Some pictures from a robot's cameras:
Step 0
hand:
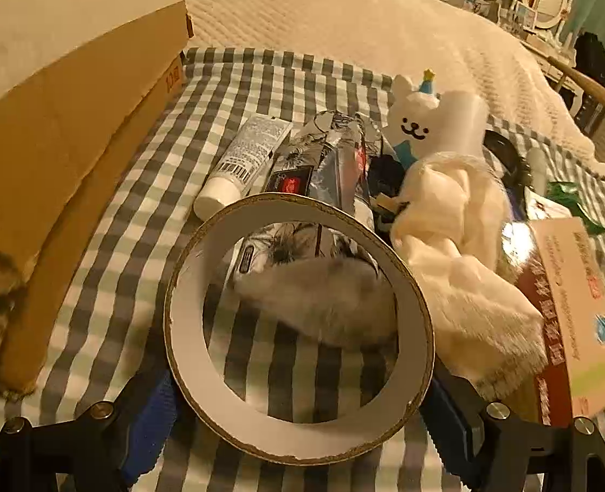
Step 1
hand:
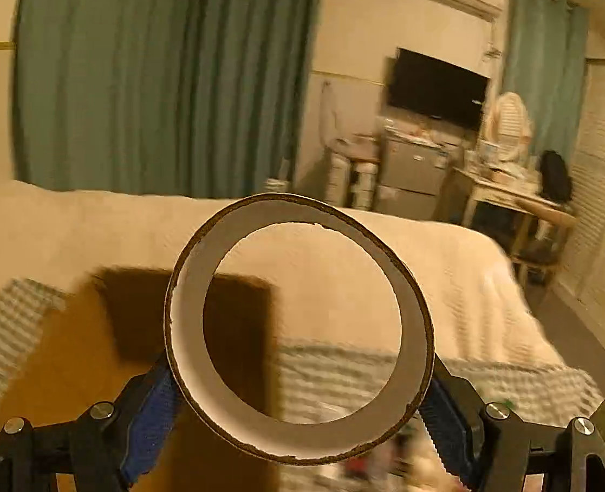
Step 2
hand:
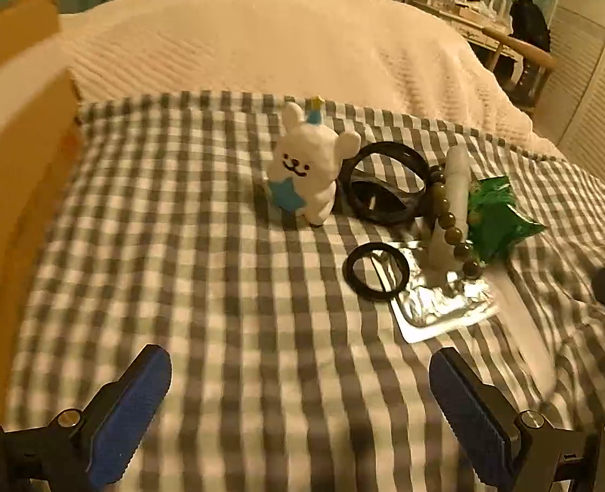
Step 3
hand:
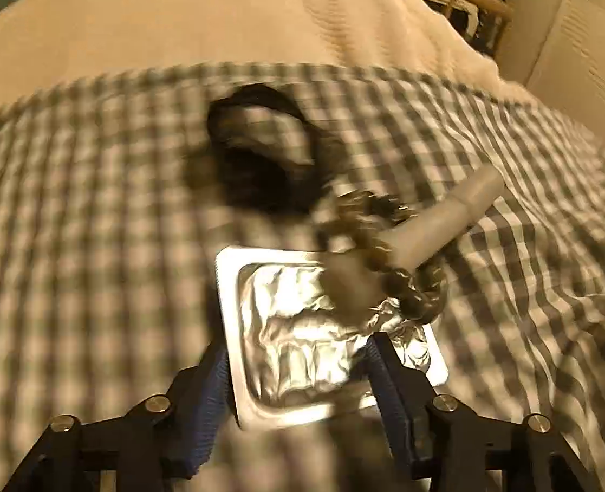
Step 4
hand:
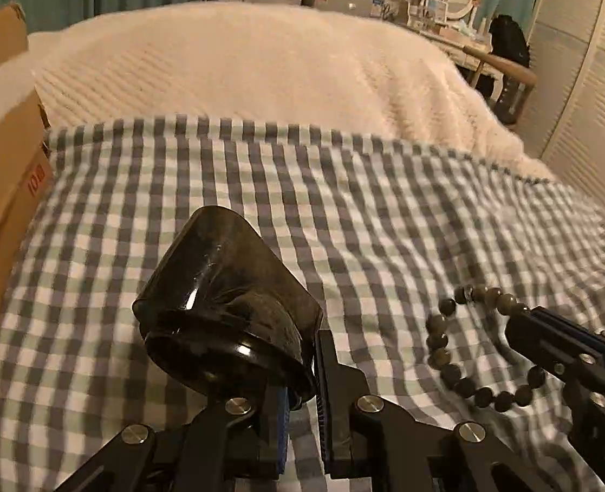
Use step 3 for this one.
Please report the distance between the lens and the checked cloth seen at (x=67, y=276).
12.5 centimetres.
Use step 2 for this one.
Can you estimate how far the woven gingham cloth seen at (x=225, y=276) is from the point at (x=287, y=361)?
6.0 centimetres.
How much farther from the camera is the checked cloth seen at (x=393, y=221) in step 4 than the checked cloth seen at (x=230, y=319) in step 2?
7.4 centimetres.
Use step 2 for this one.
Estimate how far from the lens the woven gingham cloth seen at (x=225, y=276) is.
18.6 centimetres.
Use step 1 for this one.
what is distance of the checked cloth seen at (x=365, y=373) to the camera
44.1 centimetres.
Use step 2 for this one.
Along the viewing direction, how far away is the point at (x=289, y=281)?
19.1 centimetres.
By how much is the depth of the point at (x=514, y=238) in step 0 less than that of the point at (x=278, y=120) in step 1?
211.6 centimetres.
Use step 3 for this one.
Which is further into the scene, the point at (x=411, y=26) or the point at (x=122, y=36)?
The point at (x=411, y=26).
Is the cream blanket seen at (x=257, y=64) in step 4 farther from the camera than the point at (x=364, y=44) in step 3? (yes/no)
Yes.
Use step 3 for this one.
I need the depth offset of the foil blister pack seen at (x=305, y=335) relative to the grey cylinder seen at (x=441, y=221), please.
-2.8 centimetres.
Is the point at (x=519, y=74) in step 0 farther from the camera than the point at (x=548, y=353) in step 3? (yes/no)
Yes.
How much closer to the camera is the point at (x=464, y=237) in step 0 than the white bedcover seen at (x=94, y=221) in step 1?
46.8 centimetres.
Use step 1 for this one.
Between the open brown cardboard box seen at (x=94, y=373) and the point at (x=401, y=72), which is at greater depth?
The point at (x=401, y=72).
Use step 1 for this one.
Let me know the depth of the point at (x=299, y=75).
209.3 centimetres.
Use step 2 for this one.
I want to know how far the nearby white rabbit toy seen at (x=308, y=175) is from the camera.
19.9 centimetres.
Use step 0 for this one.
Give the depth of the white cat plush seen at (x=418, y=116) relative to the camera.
19.1 centimetres.
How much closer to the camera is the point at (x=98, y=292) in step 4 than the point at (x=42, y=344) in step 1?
7.6 centimetres.
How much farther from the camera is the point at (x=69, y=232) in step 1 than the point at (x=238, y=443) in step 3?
46.9 centimetres.
